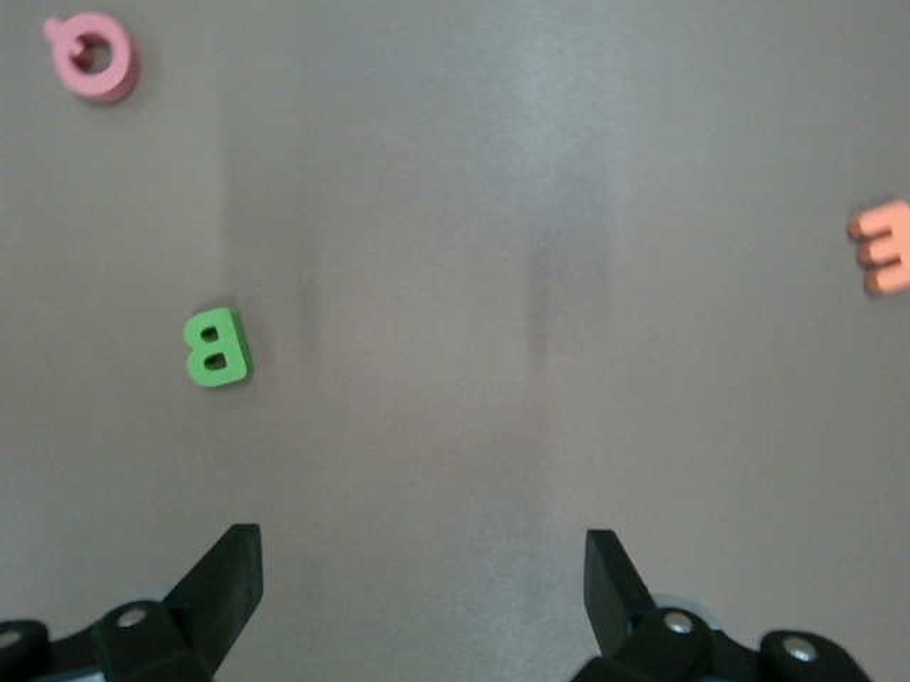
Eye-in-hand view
Judging by the image, how wide do you think the small green foam letter is, in centimeters? Digits only.
2.4
Could you estimate how far the small green foam letter is from the camera, in centimeters? Digits only.
23.7
